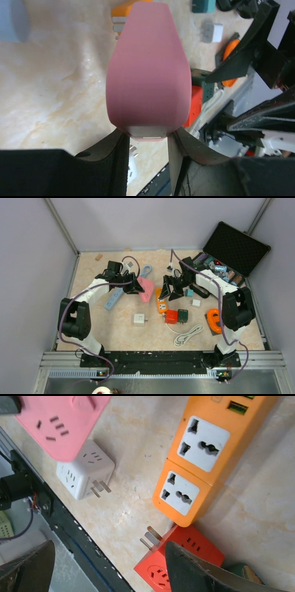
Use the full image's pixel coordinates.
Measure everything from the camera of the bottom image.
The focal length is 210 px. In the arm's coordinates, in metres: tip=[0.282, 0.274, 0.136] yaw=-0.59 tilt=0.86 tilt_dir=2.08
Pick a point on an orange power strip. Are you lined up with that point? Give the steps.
Orange power strip: pixel (202, 460)
Spot straight below the gripper: (178, 505)
Offset right in the image ≈ 0.015 m
Offset up in the image ≈ 0.047 m
Image right, in the arm's axes = (cos(yaw), sin(yaw)) = (cos(-0.59), sin(-0.59)) = (0.831, -0.556)
Image up, in the arm's axes = (-sin(yaw), cos(yaw)) = (0.556, 0.831)
Move = offset right × image right + offset up × image up = 0.015 × (0.831, -0.556) + 0.047 × (0.556, 0.831) = (0.039, 0.031) m
Goal = tip + move = (0.282, 0.274) + (0.039, 0.031) = (0.321, 0.305) m
Distance to move = √(0.039² + 0.031²) = 0.050 m
Lined up (within 0.02 m)? 0.050 ≥ 0.02, so no
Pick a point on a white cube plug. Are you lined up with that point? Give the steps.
White cube plug: pixel (84, 469)
Spot straight below the gripper: (178, 505)
Offset right in the image ≈ -0.124 m
Offset up in the image ≈ 0.009 m
Image right, in the arm's axes = (cos(yaw), sin(yaw)) = (cos(-0.59), sin(-0.59)) = (0.831, -0.556)
Image up, in the arm's axes = (-sin(yaw), cos(yaw)) = (0.556, 0.831)
Move = offset right × image right + offset up × image up = -0.124 × (0.831, -0.556) + 0.009 × (0.556, 0.831) = (-0.098, 0.076) m
Goal = tip + move = (0.282, 0.274) + (-0.098, 0.076) = (0.184, 0.350) m
Distance to move = √((-0.098)² + 0.076²) = 0.124 m
Lined up (within 0.02 m)? 0.124 ≥ 0.02, so no
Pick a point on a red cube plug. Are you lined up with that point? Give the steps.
Red cube plug: pixel (158, 572)
Spot straight below the gripper: (178, 505)
Offset right in the image ≈ 0.006 m (as if seen from straight overhead; perspective puts the point's pixel left of the landing spot)
Offset up in the image ≈ -0.062 m
Image right, in the arm's axes = (cos(yaw), sin(yaw)) = (cos(-0.59), sin(-0.59)) = (0.831, -0.556)
Image up, in the arm's axes = (-sin(yaw), cos(yaw)) = (0.556, 0.831)
Move = offset right × image right + offset up × image up = 0.006 × (0.831, -0.556) + (-0.062) × (0.556, 0.831) = (-0.029, -0.055) m
Goal = tip + move = (0.282, 0.274) + (-0.029, -0.055) = (0.253, 0.219) m
Distance to move = √((-0.029)² + (-0.055)²) = 0.062 m
Lined up (within 0.02 m)? 0.062 ≥ 0.02, so no
